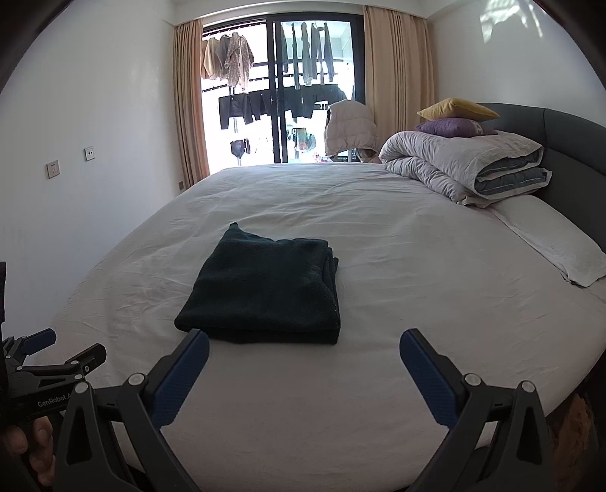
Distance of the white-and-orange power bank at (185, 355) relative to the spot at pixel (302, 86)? Not in this picture.
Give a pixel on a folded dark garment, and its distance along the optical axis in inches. (261, 288), 16.2 inches
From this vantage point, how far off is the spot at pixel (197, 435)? 7.9 inches.
